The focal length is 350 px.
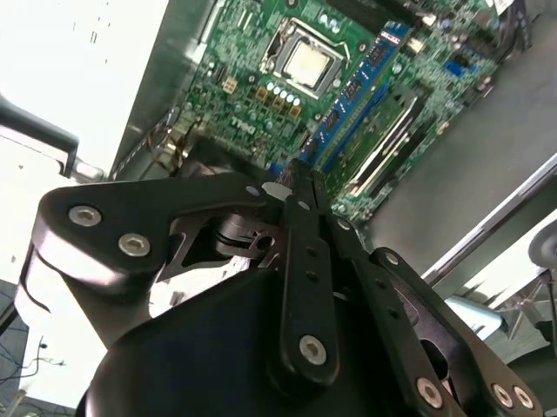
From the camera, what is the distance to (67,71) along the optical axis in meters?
0.194

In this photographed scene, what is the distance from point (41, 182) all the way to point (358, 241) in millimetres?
205

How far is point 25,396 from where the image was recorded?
2.069m

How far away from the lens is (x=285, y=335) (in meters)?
0.066

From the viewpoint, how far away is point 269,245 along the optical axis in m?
0.118

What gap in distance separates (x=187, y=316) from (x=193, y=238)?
0.038 meters

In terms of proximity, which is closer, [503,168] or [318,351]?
[318,351]

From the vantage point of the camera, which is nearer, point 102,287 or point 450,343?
point 102,287

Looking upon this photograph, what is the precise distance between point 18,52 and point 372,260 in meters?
0.216

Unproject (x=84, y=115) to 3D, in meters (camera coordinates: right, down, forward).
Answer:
(-0.117, -0.055, 0.208)

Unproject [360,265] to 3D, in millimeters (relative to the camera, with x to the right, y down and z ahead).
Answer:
(24, 18, 101)

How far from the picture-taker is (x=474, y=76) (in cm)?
32.0

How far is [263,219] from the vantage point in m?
0.116

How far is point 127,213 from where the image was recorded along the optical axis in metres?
0.082

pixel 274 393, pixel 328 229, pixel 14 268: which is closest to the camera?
pixel 274 393

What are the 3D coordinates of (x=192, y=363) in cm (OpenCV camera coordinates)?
(-1.5, 2.8, 6.1)

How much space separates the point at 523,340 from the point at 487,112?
77.76 inches

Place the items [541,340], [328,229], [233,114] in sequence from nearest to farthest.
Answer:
[328,229], [233,114], [541,340]

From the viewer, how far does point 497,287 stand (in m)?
0.491

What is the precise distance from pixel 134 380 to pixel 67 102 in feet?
0.665

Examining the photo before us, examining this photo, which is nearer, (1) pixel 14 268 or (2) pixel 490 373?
(2) pixel 490 373

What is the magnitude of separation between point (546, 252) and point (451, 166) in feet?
0.774

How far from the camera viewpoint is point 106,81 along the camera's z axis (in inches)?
7.74
